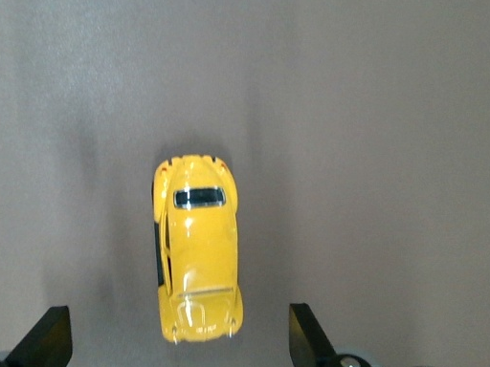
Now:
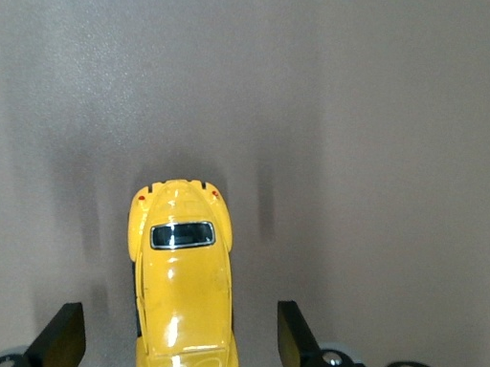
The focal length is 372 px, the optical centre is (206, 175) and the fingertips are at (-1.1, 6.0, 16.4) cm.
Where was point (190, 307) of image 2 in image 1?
[205, 255]
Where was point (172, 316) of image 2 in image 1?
[191, 263]
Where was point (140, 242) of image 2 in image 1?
[164, 203]
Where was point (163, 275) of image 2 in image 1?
[183, 229]
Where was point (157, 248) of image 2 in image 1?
[179, 208]
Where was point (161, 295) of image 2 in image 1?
[182, 245]
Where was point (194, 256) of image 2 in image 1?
[208, 214]
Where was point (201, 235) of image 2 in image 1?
[213, 198]
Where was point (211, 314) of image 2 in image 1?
[221, 261]
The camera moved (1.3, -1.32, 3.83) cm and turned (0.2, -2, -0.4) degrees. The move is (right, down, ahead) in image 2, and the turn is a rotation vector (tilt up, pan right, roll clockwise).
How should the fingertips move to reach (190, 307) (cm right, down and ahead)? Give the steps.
Match in image 1: (205, 255)
Lens distortion: small
Corrected for the turn = (205, 255) rotated by (-0.2, 2, 0.4) degrees = (217, 256)
Shift in y = 256 - 307 = -51 px
Pixels from centre = 256 - 175 = 81 px
Depth = (focal length * move down - pixels from centre * move ahead) / shift = (372 * (-1.32) - 81 * 3.83) / (-51) = (-491.04 - 310.23) / (-51) = -801.27 / (-51) = 15.7 cm
Right of the camera = (x - centre x) * depth / focal length = (190 - 206) * 15.7 / 372 = -0.7 cm
Down from the camera = (y - centre y) * depth / focal length = (307 - 175) * 15.7 / 372 = 5.6 cm
Offset = (right, down, depth) - fingertips = (-0.7, 5.6, 15.7) - (-1.1, 6.0, 16.4) = (0.4, -0.4, -0.7) cm
If I closed now, would that point be between the fingertips? yes
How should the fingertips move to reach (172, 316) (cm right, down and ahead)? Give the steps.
Match in image 1: (191, 263)
Lens distortion: small
Corrected for the turn = (191, 263) rotated by (-0.2, 2, 0.4) degrees = (203, 264)
Shift in y = 264 - 316 = -52 px
Pixels from centre = 264 - 175 = 89 px
Depth = (focal length * move down - pixels from centre * move ahead) / shift = (372 * (-1.32) - 89 * 3.83) / (-52) = (-491.04 - 340.87) / (-52) = -831.91 / (-52) = 16.0 cm
Right of the camera = (x - centre x) * depth / focal length = (172 - 206) * 16.0 / 372 = -1.5 cm
Down from the camera = (y - centre y) * depth / focal length = (316 - 175) * 16.0 / 372 = 6.1 cm
Offset = (right, down, depth) - fingertips = (-1.5, 6.1, 16.0) - (-1.1, 6.0, 16.4) = (-0.4, 0.1, -0.4) cm
If I closed now, would that point be between the fingertips? yes
